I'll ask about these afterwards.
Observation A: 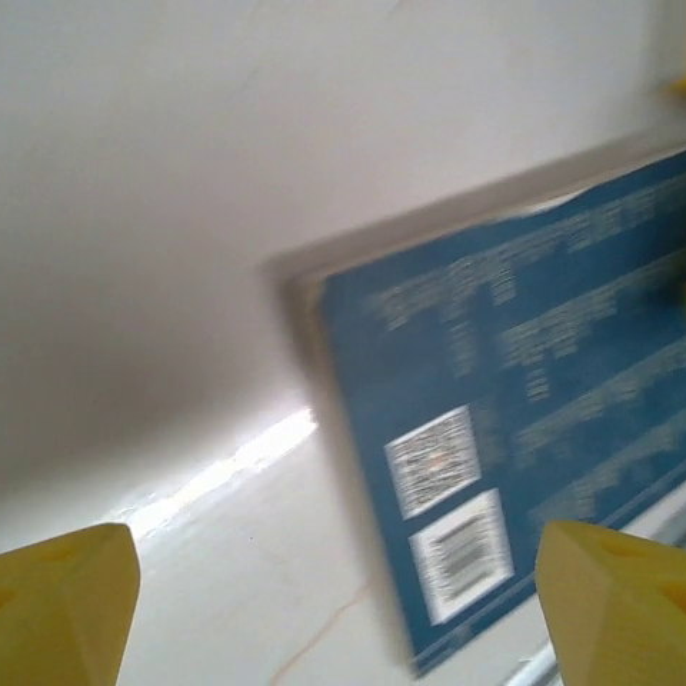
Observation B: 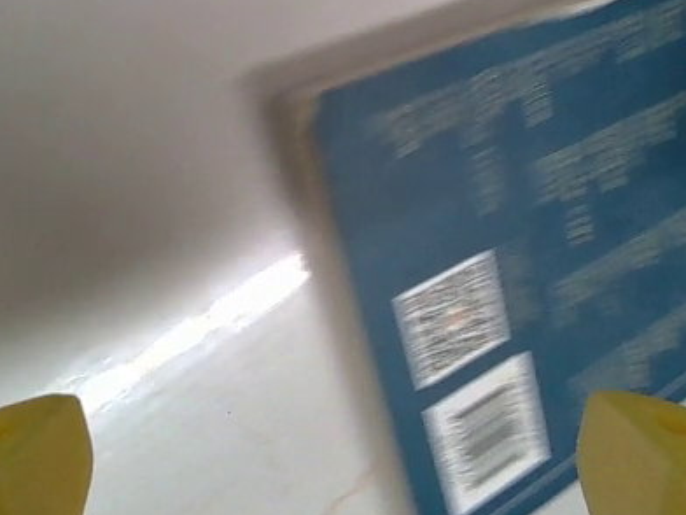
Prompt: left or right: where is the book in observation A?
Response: Right

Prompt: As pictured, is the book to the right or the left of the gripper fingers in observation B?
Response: Right

